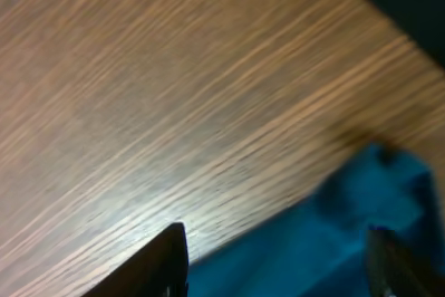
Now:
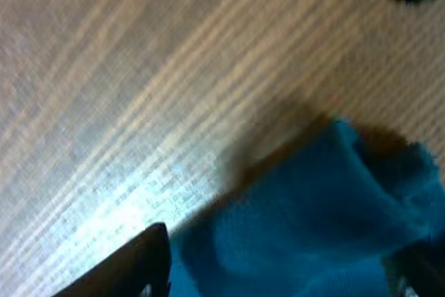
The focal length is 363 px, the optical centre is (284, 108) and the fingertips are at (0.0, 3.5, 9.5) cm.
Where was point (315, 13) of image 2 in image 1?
[412, 99]
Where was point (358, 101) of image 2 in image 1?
[433, 168]
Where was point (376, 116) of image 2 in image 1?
out of view
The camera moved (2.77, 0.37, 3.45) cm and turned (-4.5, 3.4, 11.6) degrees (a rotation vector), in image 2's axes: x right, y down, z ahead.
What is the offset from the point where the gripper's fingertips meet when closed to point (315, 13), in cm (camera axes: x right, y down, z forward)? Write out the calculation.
Match in image 1: (412, 99)
Lens distortion: small
Corrected for the turn = (412, 99) rotated by (4.5, -3.4, -11.6) degrees = (382, 48)
Parallax in x = 382 - 315 = 67 px
Pixels from centre = 382 - 284 = 98 px
Depth = (focal length * move right - pixels from centre * move ahead) / parallax = (363 * 2.77 - 98 * 3.45) / 67 = (1005.51 - 338.1) / 67 = 667.41 / 67 = 10.0 cm
Right of the camera = (x - centre x) * depth / focal length = (315 - 284) * 10.0 / 363 = 0.9 cm
Down from the camera = (y - centre y) * depth / focal length = (13 - 108) * 10.0 / 363 = -2.6 cm
From the fingertips = (right, down, depth) - fingertips = (0.9, -2.6, 10.0) - (0.0, 3.5, 9.5) = (0.9, -6.1, 0.5) cm
Between the fingers? no
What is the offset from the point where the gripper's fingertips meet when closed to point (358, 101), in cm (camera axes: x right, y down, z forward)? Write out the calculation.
Match in image 1: (433, 168)
Lens distortion: small
Corrected for the turn = (433, 168) rotated by (4.5, -3.4, -11.6) degrees = (413, 110)
Parallax in x = 413 - 358 = 55 px
Pixels from centre = 413 - 284 = 129 px
Depth = (focal length * move right - pixels from centre * move ahead) / parallax = (363 * 2.77 - 129 * 3.45) / 55 = (1005.51 - 445.05) / 55 = 560.46 / 55 = 10.2 cm
Right of the camera = (x - centre x) * depth / focal length = (358 - 284) * 10.2 / 363 = 2.1 cm
Down from the camera = (y - centre y) * depth / focal length = (101 - 108) * 10.2 / 363 = -0.2 cm
From the fingertips = (right, down, depth) - fingertips = (2.1, -0.2, 10.2) - (0.0, 3.5, 9.5) = (2.1, -3.7, 0.7) cm
Between the fingers? no
